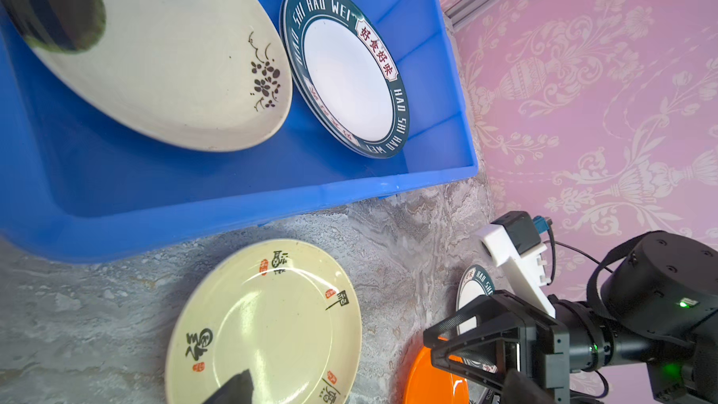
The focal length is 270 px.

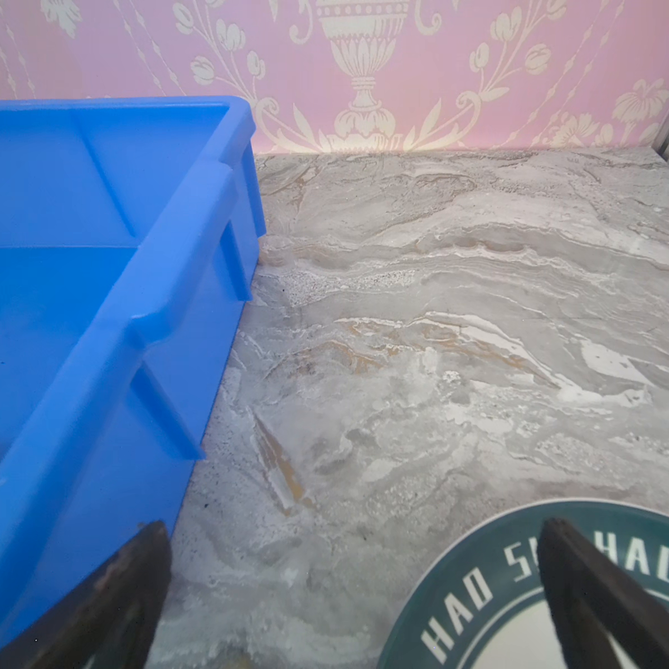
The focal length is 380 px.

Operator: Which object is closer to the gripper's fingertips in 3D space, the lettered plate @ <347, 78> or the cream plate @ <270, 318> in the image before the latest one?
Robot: cream plate
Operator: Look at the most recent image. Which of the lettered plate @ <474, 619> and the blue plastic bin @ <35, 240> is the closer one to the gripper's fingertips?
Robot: lettered plate
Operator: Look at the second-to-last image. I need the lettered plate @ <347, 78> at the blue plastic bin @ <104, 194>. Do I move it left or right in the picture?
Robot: left
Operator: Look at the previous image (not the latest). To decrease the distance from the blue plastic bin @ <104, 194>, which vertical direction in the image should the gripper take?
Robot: up
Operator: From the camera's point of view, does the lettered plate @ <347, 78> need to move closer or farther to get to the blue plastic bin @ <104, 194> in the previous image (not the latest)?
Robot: closer
